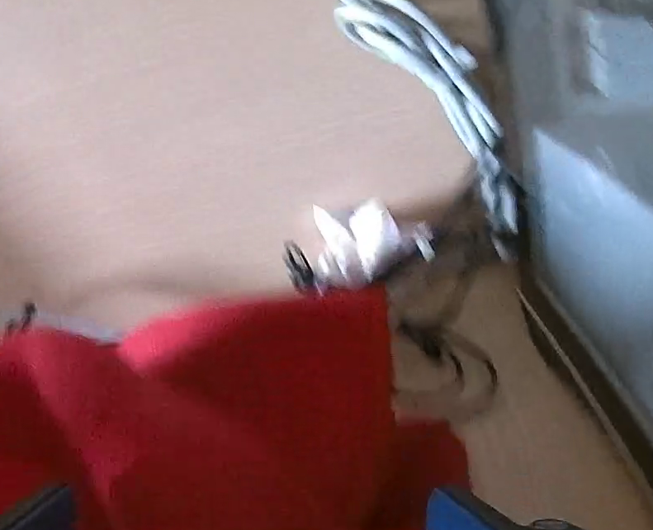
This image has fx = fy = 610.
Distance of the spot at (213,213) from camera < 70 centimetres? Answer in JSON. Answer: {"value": true}
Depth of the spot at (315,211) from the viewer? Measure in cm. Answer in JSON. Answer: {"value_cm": 37.2}
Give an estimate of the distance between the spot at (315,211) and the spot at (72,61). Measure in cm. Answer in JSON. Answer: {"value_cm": 17.0}
